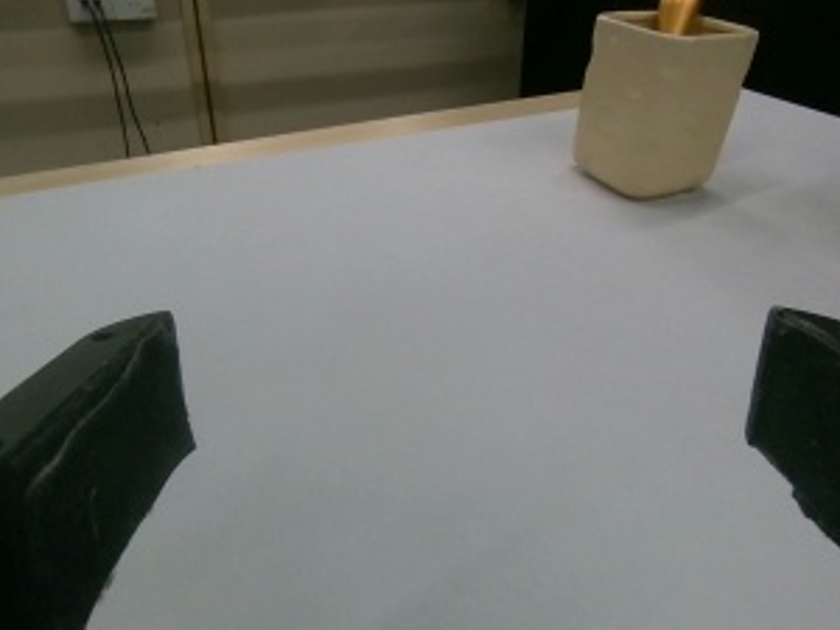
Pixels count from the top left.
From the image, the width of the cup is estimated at 9.7 cm.
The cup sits 37.8 cm from the camera.
